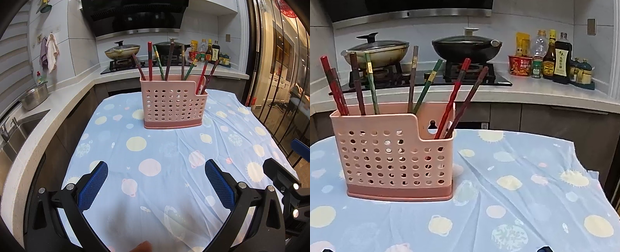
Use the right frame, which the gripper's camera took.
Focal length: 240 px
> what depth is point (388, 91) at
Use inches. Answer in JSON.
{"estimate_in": 34.4}
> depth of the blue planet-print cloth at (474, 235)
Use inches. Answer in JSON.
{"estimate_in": 11.9}
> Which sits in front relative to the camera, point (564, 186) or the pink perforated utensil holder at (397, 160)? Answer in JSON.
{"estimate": "pink perforated utensil holder at (397, 160)"}
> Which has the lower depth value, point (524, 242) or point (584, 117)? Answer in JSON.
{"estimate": "point (524, 242)"}
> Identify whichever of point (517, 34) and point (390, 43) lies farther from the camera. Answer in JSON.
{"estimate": "point (517, 34)"}
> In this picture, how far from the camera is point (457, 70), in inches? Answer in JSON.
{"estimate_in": 44.8}
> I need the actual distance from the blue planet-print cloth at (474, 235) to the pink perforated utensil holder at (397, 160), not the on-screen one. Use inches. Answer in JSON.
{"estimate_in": 6.1}
